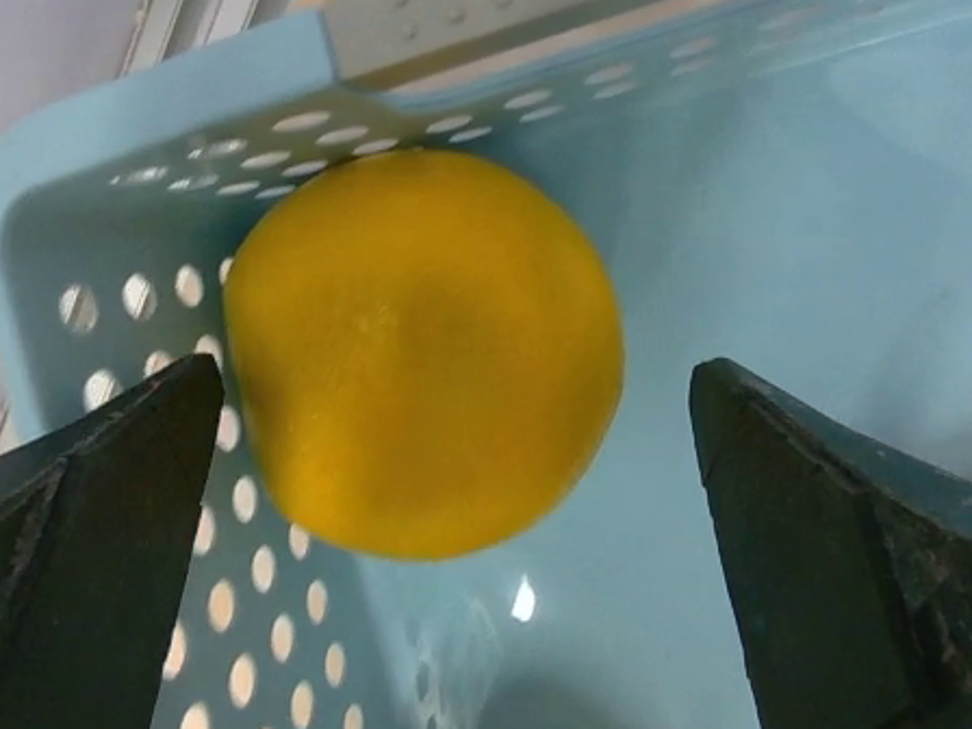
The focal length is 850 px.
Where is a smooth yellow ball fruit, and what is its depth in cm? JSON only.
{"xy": [421, 348], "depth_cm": 13.5}
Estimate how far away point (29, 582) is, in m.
0.085
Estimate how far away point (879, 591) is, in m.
0.084
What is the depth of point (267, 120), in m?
0.117
